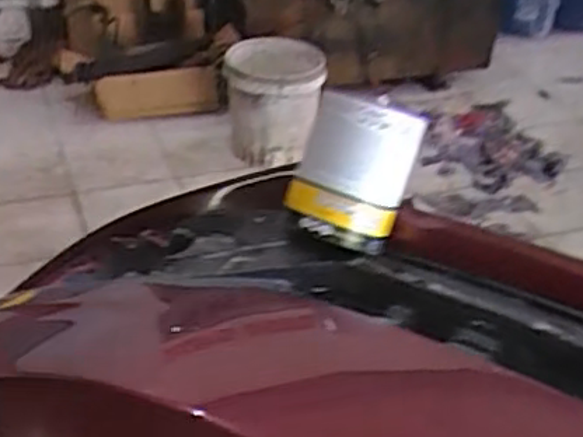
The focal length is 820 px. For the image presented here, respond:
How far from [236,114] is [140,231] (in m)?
1.528

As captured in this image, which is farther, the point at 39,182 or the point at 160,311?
the point at 39,182

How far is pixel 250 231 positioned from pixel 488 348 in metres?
0.277

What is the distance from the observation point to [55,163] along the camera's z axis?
2.427 m

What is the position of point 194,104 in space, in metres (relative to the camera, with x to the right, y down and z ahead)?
(-0.322, -0.379, 2.733)

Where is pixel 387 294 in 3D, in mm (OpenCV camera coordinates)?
(83, 66, 706)

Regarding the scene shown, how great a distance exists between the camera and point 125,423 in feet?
1.944

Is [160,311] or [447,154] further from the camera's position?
[447,154]

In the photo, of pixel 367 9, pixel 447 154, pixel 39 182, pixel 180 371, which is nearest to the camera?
pixel 180 371

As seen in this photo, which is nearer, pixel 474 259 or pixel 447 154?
pixel 474 259

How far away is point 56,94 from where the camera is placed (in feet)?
8.840

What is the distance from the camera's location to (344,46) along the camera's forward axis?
2.896 meters

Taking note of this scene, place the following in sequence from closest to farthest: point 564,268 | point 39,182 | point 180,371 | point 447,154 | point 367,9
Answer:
point 564,268, point 180,371, point 39,182, point 447,154, point 367,9

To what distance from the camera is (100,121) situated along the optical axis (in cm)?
259.5

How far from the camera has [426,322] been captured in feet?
2.298

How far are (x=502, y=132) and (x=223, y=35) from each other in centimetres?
101.6

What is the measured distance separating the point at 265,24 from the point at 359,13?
1.200 feet

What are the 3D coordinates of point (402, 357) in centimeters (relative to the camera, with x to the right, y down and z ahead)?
(11.8, 14.8, 86.6)

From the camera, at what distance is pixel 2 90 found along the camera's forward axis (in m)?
2.773

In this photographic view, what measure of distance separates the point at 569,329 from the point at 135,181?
1895 mm

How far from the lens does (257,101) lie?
94.77 inches

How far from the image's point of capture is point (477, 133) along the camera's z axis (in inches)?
109.05

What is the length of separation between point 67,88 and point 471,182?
1.315m
